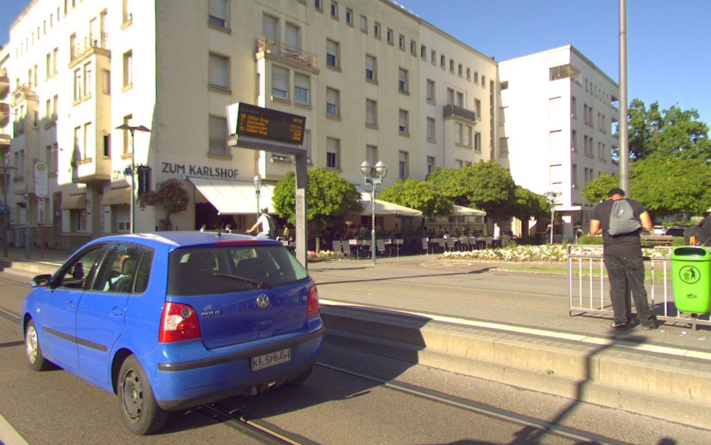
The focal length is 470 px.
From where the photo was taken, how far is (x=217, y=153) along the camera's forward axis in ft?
85.0

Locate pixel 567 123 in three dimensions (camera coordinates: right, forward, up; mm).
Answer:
(20458, 44727, 9271)

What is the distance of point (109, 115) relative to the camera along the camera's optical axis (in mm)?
26854

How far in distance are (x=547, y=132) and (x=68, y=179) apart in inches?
1611

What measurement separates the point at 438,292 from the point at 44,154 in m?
36.5

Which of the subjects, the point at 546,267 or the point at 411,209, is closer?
the point at 546,267

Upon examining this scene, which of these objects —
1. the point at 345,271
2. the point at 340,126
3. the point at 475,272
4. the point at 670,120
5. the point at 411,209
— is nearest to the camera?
the point at 345,271

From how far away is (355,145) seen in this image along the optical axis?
1322 inches

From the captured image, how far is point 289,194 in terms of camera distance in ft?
68.5

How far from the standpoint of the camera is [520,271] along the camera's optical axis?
14348mm

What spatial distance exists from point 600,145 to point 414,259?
4026 centimetres

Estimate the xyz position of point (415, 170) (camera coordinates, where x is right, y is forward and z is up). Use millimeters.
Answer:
(4942, 38678, 4165)

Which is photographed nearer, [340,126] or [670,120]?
[340,126]

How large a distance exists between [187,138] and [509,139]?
35.0 m

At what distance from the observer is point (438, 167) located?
41.3 metres

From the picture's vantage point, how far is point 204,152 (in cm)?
2504

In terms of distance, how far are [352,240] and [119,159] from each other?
13347mm

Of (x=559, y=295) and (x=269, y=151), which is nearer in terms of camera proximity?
(x=559, y=295)

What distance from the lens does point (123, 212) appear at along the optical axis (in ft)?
86.7

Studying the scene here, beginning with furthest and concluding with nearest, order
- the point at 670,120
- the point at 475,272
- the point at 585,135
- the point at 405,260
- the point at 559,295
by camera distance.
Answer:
1. the point at 670,120
2. the point at 585,135
3. the point at 405,260
4. the point at 475,272
5. the point at 559,295

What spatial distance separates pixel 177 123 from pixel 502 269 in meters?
17.5

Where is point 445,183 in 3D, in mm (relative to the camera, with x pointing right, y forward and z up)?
(6834, 35294, 2884)

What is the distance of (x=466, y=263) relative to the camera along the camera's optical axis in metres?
18.6
